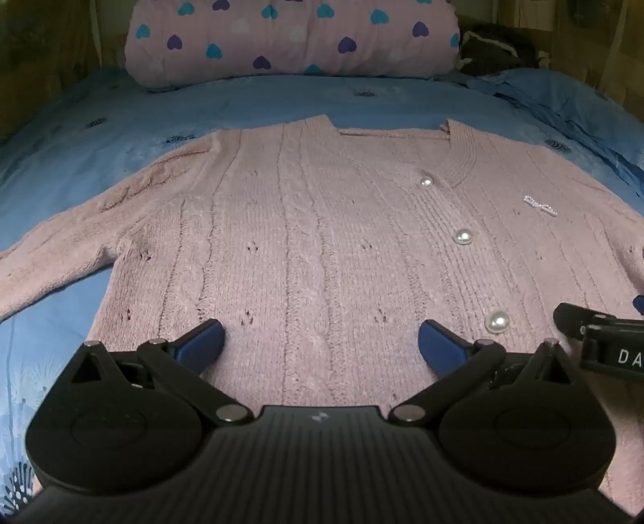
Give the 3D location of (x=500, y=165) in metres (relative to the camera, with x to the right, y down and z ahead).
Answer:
(0.194, -0.096, 0.276)

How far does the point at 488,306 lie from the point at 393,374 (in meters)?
0.071

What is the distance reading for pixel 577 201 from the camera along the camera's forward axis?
0.762 feet

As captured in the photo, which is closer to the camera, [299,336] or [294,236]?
[299,336]

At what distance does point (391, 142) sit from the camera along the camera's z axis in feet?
1.008

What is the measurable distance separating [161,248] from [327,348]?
0.131 metres

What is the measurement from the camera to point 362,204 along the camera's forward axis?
219mm

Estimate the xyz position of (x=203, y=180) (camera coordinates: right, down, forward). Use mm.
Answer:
(-105, -65, 246)

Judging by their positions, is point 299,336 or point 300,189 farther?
point 300,189

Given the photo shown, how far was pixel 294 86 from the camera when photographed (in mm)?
541

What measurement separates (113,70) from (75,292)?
4.794ft

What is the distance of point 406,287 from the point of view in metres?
0.162

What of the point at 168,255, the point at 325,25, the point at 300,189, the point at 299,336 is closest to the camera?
the point at 299,336

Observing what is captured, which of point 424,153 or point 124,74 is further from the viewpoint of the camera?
point 124,74

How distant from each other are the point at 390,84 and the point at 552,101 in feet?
1.368

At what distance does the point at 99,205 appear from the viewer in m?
0.210

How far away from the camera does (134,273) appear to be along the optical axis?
6.37 inches

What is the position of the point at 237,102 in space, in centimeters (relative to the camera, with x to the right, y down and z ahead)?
(-14.6, -26.2, 46.0)

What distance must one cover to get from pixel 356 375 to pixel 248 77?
0.705 meters

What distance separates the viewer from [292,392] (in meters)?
0.119

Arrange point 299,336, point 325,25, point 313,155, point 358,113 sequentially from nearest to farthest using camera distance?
point 299,336, point 313,155, point 358,113, point 325,25

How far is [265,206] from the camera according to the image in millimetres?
217

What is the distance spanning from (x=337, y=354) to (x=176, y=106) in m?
0.563
